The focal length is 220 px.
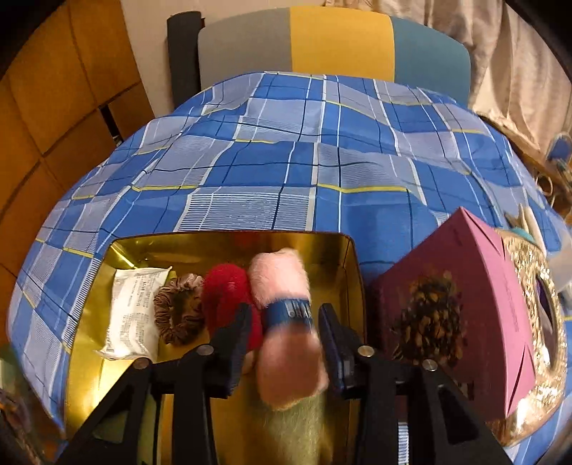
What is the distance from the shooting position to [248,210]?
0.27m

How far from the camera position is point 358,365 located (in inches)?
2.83

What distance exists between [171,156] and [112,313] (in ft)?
1.09

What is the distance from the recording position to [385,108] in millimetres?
480

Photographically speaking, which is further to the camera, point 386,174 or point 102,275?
point 386,174

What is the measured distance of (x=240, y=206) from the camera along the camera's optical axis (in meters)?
0.28

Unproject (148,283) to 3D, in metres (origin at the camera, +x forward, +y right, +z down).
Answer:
(0.196, -0.142, 0.035)

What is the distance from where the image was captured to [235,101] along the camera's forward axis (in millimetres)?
468

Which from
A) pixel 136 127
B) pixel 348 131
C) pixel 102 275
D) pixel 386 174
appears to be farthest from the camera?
pixel 136 127

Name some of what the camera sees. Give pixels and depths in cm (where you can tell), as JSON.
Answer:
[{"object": "maroon box", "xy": [447, 303], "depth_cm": 8.3}, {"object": "white printed packet", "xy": [134, 314], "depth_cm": 17.1}, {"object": "gold tray", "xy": [228, 238], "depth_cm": 20.0}, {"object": "blue band", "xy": [289, 313]}, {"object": "brown scrunchie", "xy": [179, 311], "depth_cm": 18.6}]

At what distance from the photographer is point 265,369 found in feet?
0.43

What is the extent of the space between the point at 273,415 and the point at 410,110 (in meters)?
0.73

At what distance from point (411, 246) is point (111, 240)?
42.1 cm

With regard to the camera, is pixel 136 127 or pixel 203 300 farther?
pixel 136 127

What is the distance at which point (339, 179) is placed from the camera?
11.61 inches

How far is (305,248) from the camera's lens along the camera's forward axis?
0.20 metres

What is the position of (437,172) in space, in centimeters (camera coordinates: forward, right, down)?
(30.8, 27.5, -14.0)

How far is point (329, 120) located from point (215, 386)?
1.602 feet
